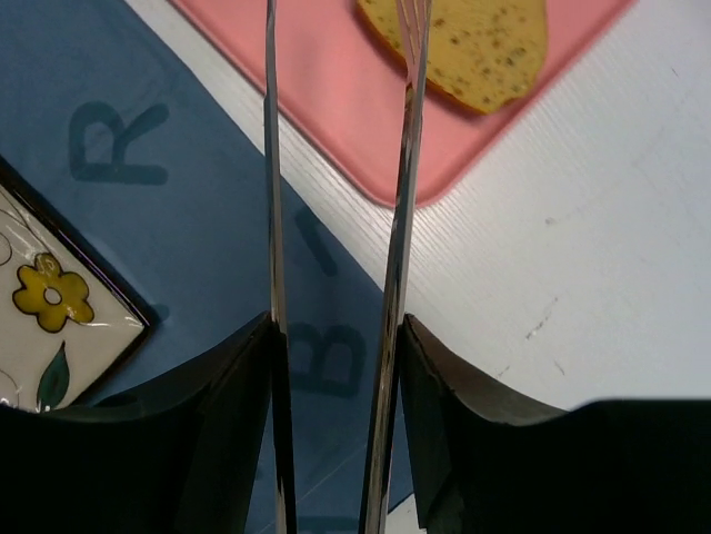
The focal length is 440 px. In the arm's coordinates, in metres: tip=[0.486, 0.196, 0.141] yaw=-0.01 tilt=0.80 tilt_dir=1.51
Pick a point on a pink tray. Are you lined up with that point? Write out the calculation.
Pink tray: at (341, 89)
Spot straight below the gripper: (335, 283)
Gap right in the picture ≈ 0.003 m
Gap up in the picture ≈ 0.112 m
Picture right, in the arm's axes = (cos(yaw), sin(yaw)) = (cos(-0.01), sin(-0.01)) = (1.000, -0.010)
Picture up, in the arm's axes = (-sin(yaw), cos(yaw)) = (0.010, 1.000)
Move = gap right × picture right + gap up × picture up = 0.003 × (1.000, -0.010) + 0.112 × (0.010, 1.000) = (0.004, 0.112) m
Goal = tip + move = (0.486, 0.196) + (0.004, 0.112) = (0.490, 0.308) m
Length of the move = √(0.004² + 0.112²) = 0.112 m
Lined up (within 0.02 m)? 0.112 ≥ 0.02, so no
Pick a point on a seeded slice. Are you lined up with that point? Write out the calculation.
Seeded slice: at (487, 43)
Spot straight below the gripper: (335, 283)
Gap right in the picture ≈ 0.079 m
Gap up in the picture ≈ 0.131 m
Picture right, in the arm's axes = (cos(yaw), sin(yaw)) = (cos(-0.01), sin(-0.01)) = (1.000, -0.010)
Picture up, in the arm's axes = (-sin(yaw), cos(yaw)) = (0.010, 1.000)
Move = gap right × picture right + gap up × picture up = 0.079 × (1.000, -0.010) + 0.131 × (0.010, 1.000) = (0.080, 0.130) m
Goal = tip + move = (0.486, 0.196) + (0.080, 0.130) = (0.566, 0.326) m
Length of the move = √(0.080² + 0.130²) = 0.153 m
Lined up (within 0.02 m)? 0.153 ≥ 0.02, so no
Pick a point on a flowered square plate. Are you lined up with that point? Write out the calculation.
Flowered square plate: at (72, 319)
Spot straight below the gripper: (335, 283)
Gap right in the picture ≈ -0.153 m
Gap up in the picture ≈ -0.022 m
Picture right, in the arm's axes = (cos(yaw), sin(yaw)) = (cos(-0.01), sin(-0.01)) = (1.000, -0.010)
Picture up, in the arm's axes = (-sin(yaw), cos(yaw)) = (0.010, 1.000)
Move = gap right × picture right + gap up × picture up = -0.153 × (1.000, -0.010) + (-0.022) × (0.010, 1.000) = (-0.153, -0.020) m
Goal = tip + move = (0.486, 0.196) + (-0.153, -0.020) = (0.333, 0.176) m
Length of the move = √((-0.153)² + (-0.020)²) = 0.154 m
Lined up (within 0.02 m)? 0.154 ≥ 0.02, so no
